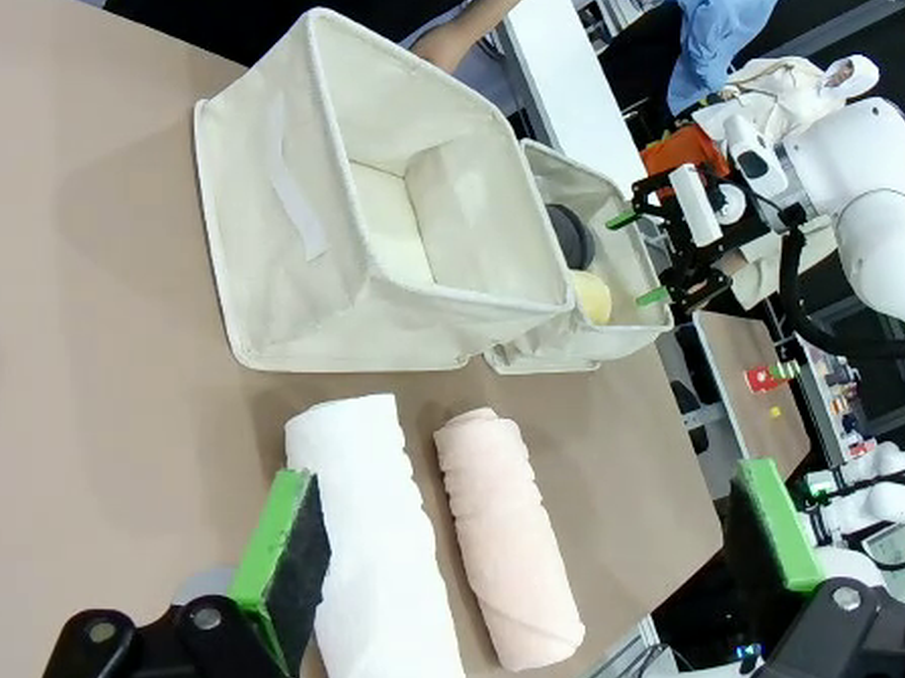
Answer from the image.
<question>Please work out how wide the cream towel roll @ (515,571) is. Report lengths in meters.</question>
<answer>Around 0.074 meters, I'd say.</answer>
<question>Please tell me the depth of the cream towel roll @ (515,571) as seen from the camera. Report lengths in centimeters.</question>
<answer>53.8 centimeters, roughly.</answer>
